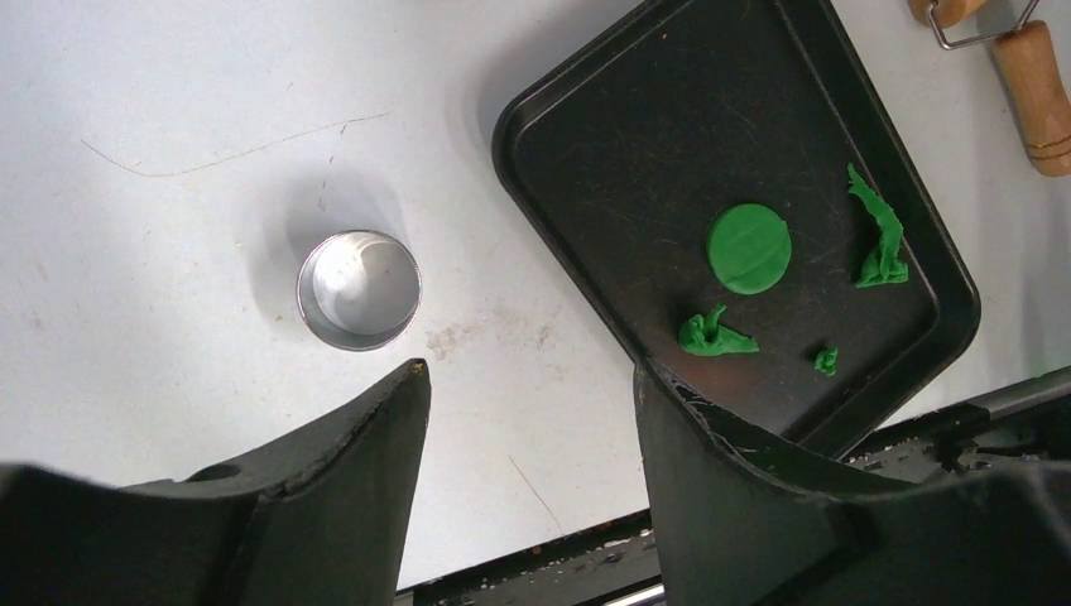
Input: In this photo, would you say the green crumb at x=707, y=340 is down or up from the dough at x=749, y=243?
Output: down
Input: is the dough at x=749, y=243 down or up from the black tray at x=707, y=112 in the photo? one word answer
Output: down
Input: Does the dough at x=749, y=243 have a width smaller than 6 in?
Output: yes
Input: Is it left or right that the black tray at x=707, y=112 needs to move in order to be horizontally centred in the image?
Output: left
